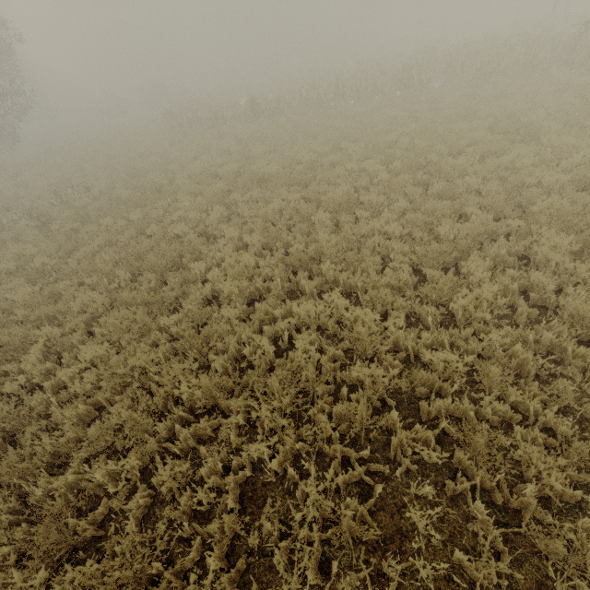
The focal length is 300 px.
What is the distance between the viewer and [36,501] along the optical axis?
3.65m

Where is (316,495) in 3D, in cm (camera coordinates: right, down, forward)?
(21, 198, 291)

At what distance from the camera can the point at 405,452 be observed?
11.8 ft

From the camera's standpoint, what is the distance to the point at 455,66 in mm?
19031

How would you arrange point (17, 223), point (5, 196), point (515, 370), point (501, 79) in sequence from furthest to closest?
1. point (5, 196)
2. point (501, 79)
3. point (17, 223)
4. point (515, 370)

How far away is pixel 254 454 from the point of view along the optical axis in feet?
11.5

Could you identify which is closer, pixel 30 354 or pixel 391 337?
pixel 391 337

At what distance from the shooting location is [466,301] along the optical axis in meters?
4.58

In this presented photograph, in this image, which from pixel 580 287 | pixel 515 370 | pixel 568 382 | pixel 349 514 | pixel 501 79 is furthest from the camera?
pixel 501 79

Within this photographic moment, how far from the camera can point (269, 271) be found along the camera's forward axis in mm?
6637

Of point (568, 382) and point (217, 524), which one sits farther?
point (568, 382)

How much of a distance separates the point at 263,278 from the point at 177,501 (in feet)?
13.9

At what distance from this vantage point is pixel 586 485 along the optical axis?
3.07 m

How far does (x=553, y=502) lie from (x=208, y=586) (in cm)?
359

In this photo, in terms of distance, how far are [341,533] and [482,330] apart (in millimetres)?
3485

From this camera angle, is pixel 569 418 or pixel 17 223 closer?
pixel 569 418

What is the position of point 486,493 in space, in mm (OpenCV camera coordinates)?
(2055, 2135, 3170)

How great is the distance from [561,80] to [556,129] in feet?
27.4

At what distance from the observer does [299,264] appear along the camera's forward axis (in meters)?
6.46

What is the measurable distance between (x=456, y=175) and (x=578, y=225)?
3.61 meters

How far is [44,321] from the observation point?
6656 millimetres

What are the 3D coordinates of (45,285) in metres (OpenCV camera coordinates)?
(-6.43, -0.25, 7.61)
